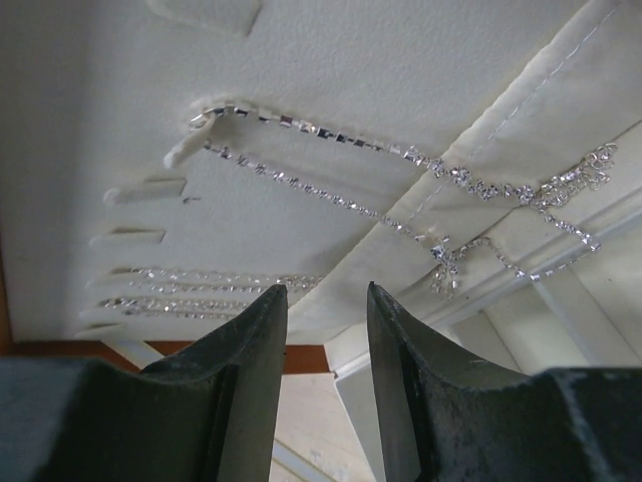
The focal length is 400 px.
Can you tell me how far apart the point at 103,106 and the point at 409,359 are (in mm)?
82

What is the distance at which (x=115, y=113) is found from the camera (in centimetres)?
8.2

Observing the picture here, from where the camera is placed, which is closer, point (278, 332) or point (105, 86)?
point (105, 86)

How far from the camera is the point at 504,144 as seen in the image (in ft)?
0.387

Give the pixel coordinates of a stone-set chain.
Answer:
[321, 132]

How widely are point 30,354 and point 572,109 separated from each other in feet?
0.710

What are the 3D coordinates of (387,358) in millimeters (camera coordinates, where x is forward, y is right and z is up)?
(100, 15, -28)

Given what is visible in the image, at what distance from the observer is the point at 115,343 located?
18.0cm

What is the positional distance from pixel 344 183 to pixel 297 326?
11.0 cm

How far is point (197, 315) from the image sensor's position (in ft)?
0.573

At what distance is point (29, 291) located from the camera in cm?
13.0

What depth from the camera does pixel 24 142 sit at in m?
0.083

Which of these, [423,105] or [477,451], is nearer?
[477,451]

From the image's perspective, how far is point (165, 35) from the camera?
71mm

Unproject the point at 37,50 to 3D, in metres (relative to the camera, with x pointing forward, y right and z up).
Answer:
(0.068, -0.051, 0.034)

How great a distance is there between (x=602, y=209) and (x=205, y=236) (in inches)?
5.03

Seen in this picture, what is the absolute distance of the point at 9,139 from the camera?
81mm

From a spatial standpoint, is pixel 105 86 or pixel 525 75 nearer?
pixel 105 86
